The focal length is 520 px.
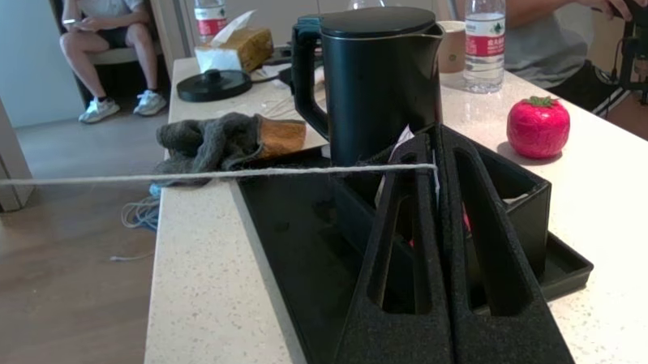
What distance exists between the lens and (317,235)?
536mm

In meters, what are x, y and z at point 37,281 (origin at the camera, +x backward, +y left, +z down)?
(-2.070, 1.036, 0.365)

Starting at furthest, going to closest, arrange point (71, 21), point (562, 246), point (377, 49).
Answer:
point (71, 21), point (377, 49), point (562, 246)

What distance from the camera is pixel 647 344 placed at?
348 millimetres

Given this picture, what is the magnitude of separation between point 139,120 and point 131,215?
1299 millimetres

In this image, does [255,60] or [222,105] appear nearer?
[222,105]

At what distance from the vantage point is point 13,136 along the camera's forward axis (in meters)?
2.593

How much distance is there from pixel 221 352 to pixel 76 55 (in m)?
3.496

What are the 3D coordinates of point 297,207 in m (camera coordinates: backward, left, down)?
(-0.594, 0.027, 0.028)

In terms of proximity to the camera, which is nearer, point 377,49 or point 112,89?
point 377,49

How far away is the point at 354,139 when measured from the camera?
0.550 meters

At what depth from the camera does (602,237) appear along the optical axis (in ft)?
1.525

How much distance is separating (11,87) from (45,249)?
5.604 feet

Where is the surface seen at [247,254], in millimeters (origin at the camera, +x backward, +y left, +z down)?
(-532, 72, 71)

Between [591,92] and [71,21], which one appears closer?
[591,92]

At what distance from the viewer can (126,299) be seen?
187.5cm

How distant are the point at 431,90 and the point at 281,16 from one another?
5.776 feet

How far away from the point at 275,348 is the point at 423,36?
0.309 m

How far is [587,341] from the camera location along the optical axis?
1.186ft

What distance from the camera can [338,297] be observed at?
1.463 feet

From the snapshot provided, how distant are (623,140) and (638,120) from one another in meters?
0.761

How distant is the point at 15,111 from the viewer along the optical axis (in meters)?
3.562

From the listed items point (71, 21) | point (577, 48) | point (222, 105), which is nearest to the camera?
point (222, 105)
